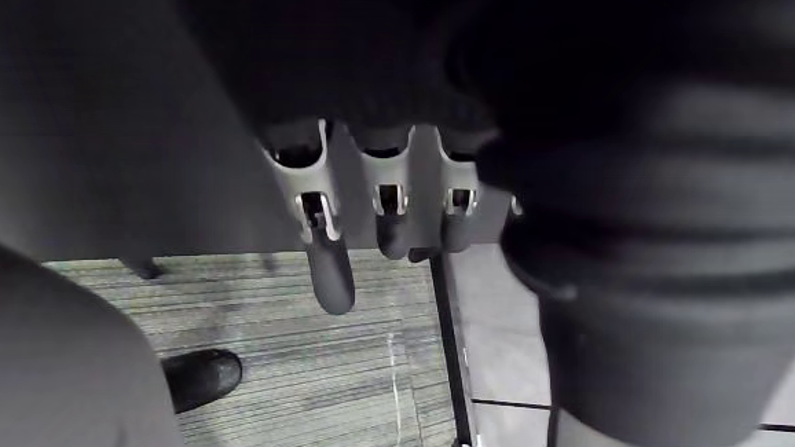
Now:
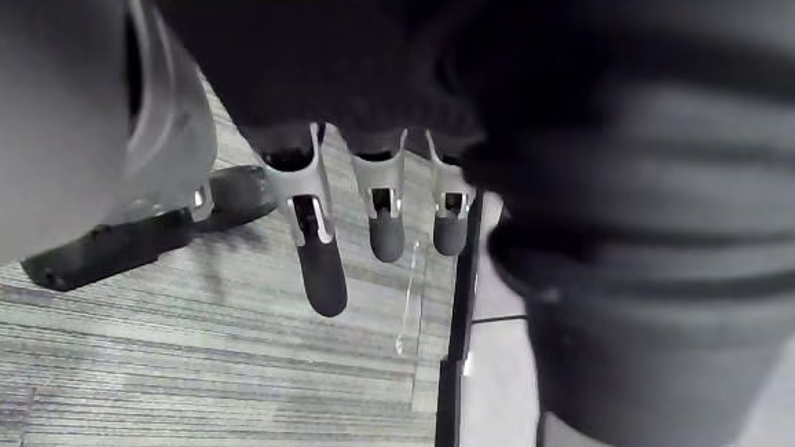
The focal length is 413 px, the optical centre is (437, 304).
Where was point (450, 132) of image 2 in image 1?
on the gripper
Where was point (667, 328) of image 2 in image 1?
on the gripper
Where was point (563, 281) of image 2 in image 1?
on the gripper
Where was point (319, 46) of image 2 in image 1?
on the gripper
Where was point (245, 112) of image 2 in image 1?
on the gripper
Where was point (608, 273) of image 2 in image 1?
on the gripper
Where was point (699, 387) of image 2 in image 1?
on the gripper
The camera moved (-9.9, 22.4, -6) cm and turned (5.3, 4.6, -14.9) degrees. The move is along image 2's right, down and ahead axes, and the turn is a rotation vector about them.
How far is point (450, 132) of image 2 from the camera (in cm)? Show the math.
Match in image 1: it moves with the camera, so can't triangulate
Estimated depth: about 7.9 cm
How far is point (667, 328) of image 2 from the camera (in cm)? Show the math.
Match in image 1: it moves with the camera, so can't triangulate
Estimated depth: about 5.7 cm
